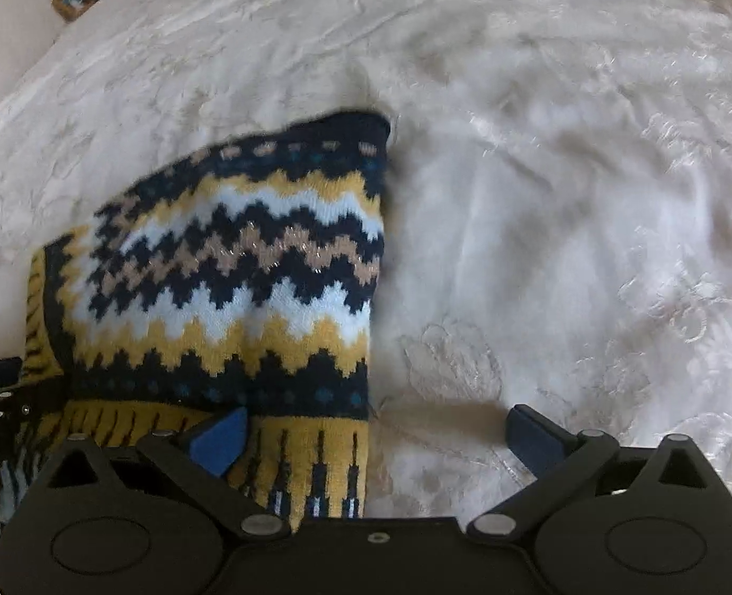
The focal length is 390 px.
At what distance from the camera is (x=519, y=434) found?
0.117 meters

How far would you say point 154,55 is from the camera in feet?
1.079

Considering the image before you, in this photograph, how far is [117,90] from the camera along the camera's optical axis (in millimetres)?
313

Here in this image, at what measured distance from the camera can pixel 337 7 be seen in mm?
299

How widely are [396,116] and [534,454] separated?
7.83 inches

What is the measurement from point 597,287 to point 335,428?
5.21 inches

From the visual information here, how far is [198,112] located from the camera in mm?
260

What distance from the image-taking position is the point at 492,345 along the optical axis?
0.157m

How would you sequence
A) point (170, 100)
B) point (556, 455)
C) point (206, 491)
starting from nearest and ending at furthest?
point (206, 491)
point (556, 455)
point (170, 100)

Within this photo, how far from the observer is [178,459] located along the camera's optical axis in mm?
73

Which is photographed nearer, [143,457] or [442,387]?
[143,457]

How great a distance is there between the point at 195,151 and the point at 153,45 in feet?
0.913

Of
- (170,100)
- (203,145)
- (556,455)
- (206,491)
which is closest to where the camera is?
(206,491)

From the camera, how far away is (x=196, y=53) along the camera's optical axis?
309 millimetres

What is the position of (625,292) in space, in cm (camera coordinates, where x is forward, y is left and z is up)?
(15.8, -12.2, 0.4)

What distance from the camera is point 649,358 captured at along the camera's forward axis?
0.470ft

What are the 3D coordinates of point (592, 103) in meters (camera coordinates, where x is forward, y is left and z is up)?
(0.210, -0.149, 0.133)

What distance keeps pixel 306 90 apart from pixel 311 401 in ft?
0.697

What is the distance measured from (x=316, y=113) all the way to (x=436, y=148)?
0.287 feet

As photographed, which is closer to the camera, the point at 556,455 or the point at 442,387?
the point at 556,455

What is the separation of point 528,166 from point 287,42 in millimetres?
232

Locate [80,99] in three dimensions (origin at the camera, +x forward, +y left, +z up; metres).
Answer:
(0.329, 0.335, 0.237)

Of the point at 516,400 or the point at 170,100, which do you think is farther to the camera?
the point at 170,100
